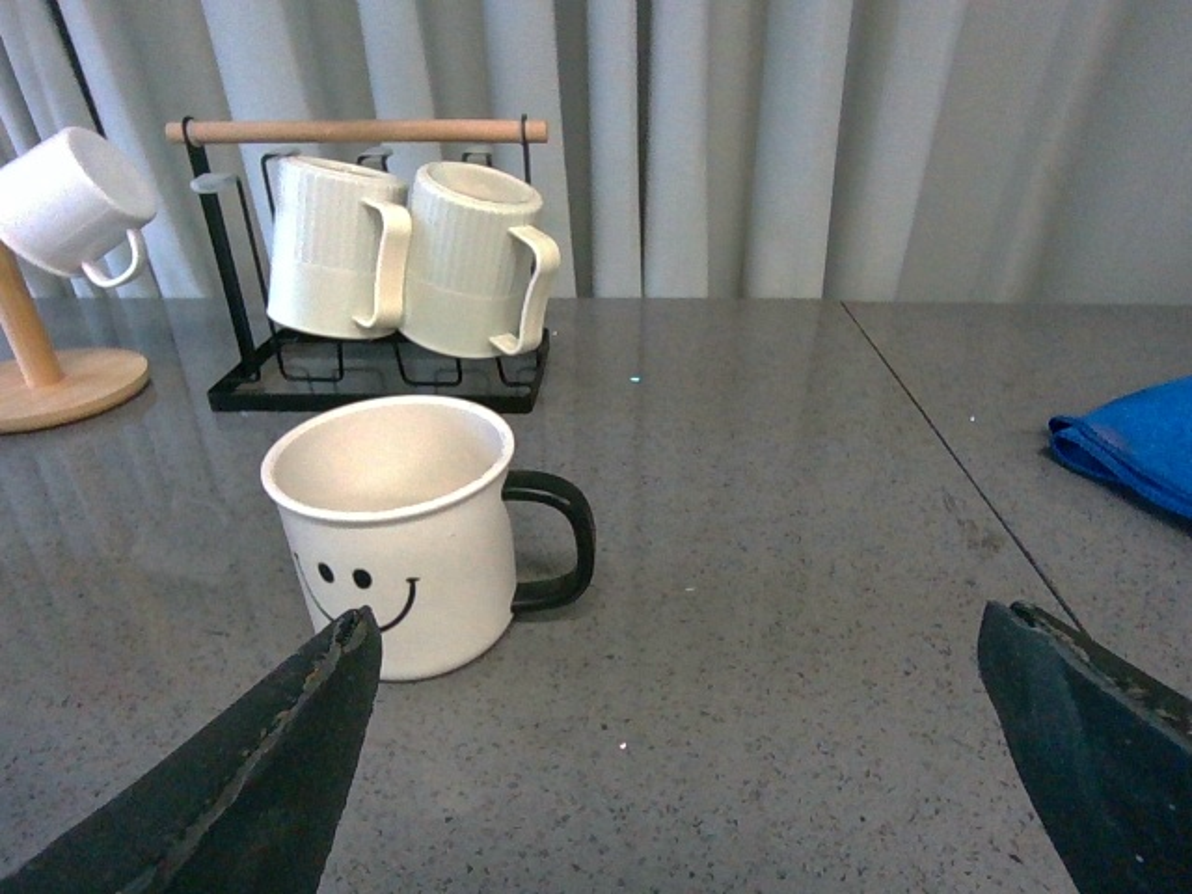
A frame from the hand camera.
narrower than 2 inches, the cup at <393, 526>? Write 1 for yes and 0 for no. 0
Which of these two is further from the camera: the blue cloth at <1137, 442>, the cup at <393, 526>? blue cloth
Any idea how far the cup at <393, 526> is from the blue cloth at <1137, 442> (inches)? 15.9
